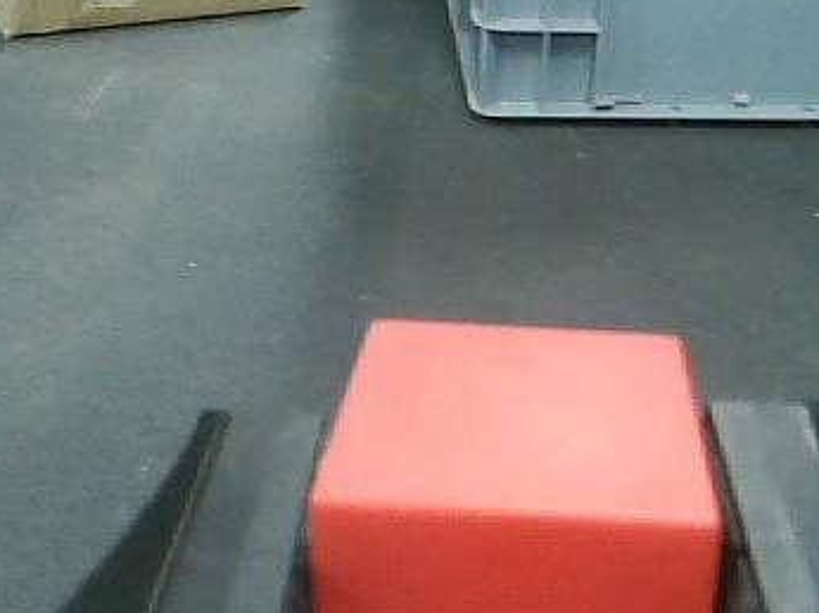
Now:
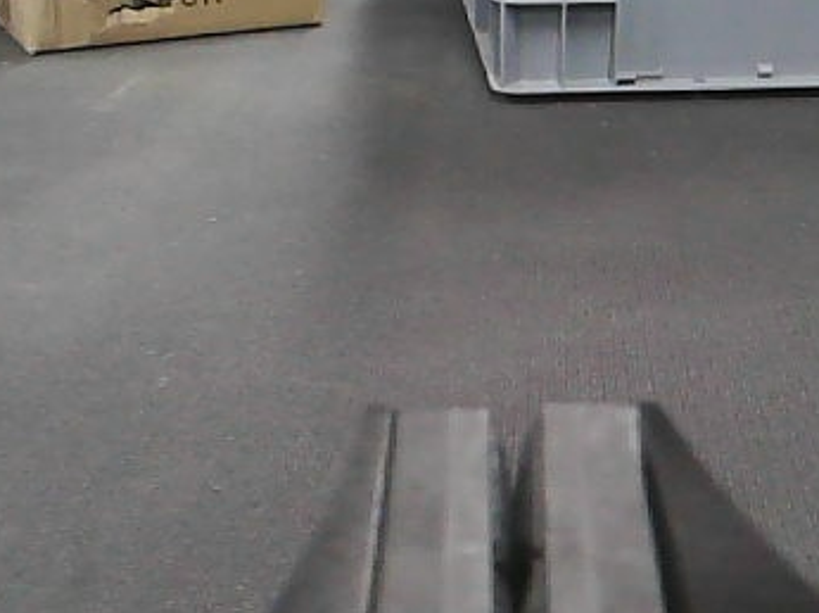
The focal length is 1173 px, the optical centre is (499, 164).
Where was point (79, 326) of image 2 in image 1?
[62, 400]
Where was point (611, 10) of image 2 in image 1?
[592, 40]
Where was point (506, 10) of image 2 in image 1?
[488, 35]
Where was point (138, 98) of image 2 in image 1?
[117, 102]
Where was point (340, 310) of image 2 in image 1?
[318, 387]
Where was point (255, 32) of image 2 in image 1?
[234, 16]
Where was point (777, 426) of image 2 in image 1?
hidden
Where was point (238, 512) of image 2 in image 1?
out of view
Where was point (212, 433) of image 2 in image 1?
hidden
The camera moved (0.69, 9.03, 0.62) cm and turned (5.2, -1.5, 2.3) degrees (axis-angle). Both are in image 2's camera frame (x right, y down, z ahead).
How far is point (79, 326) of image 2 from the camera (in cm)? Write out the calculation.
Same point in image 1: (62, 400)
Lens distortion: small
Corrected for the turn = (62, 400) rotated by (-5.2, 1.5, -2.3) degrees = (99, 528)
Parallax in y = 528 - 326 = 202 px
Pixels from centre = 528 - 164 = 364 px
Depth = (focal length × move down - pixels from centre × move ahead) / parallax = (1173 × 9.03 - 364 × 0.62) / 202 = (10592.19 - 225.68) / 202 = 10366.51 / 202 = 51.3 cm
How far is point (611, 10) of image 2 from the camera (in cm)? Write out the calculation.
Same point in image 1: (592, 40)
Lens distortion: small
Corrected for the turn = (592, 40) rotated by (-5.2, 1.5, -2.3) degrees = (619, 142)
Parallax in y = 142 - 10 = 132 px
Pixels from centre = 142 - 164 = -22 px
Depth = (focal length × move down - pixels from centre × move ahead) / parallax = (1173 × 9.03 - (-22) × 0.62) / 132 = (10592.19 - (-13.64)) / 132 = 10605.83 / 132 = 80.3 cm
